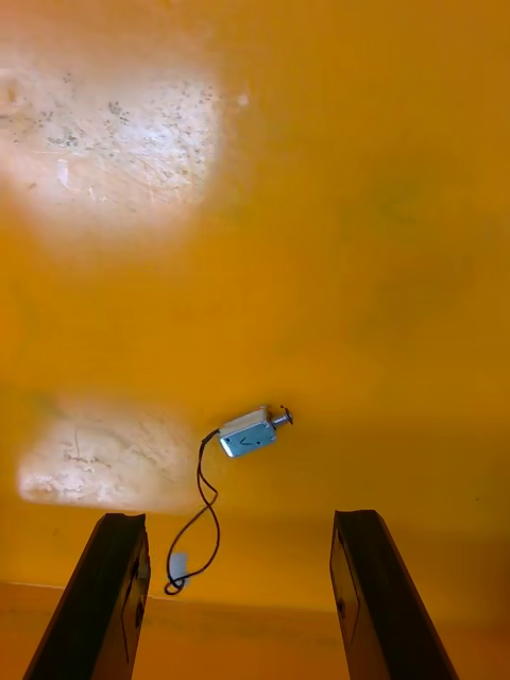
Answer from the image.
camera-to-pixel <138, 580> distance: 9 cm
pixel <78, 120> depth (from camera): 14 cm
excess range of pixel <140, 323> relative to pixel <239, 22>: 3 cm
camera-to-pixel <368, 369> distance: 16 cm
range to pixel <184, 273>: 15 cm
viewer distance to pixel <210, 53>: 13 cm
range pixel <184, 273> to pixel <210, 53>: 7 cm
